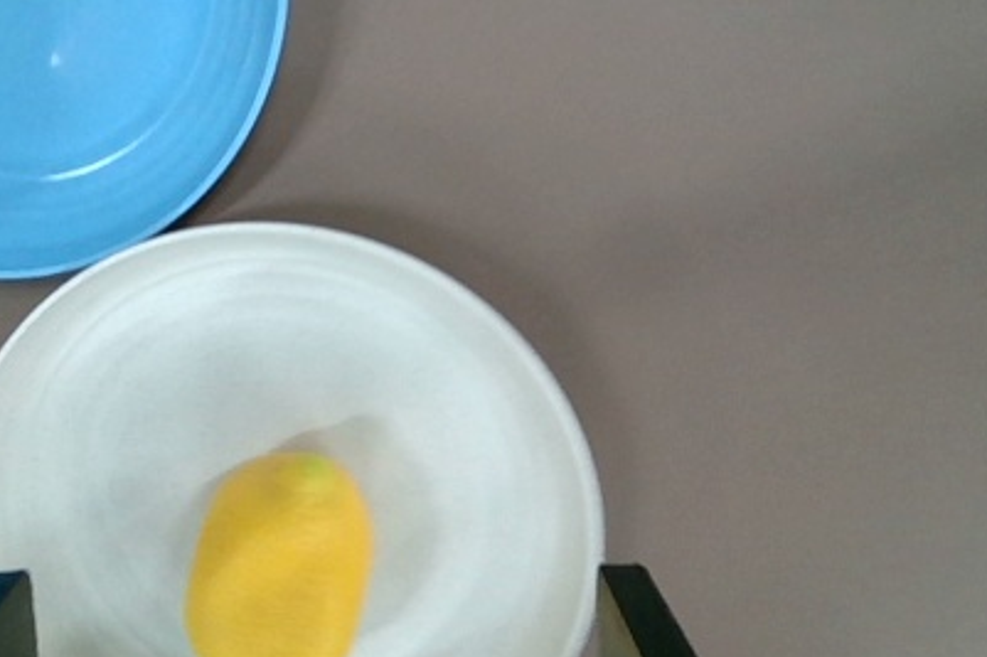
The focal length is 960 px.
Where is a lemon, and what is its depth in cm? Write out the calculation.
Position in the image: (284, 559)
Endpoints: (196, 559), (363, 599)
Apparent size = √((363 - 196)² + (599 - 559)²) = 172 px
Actual size ≈ 5.5 cm
Depth = focal length × actual size / apparent size = 960 × 5.5 / 172 = 30.7 cm
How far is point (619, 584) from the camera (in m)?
0.140
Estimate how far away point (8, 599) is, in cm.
13.9
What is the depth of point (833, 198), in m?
0.320
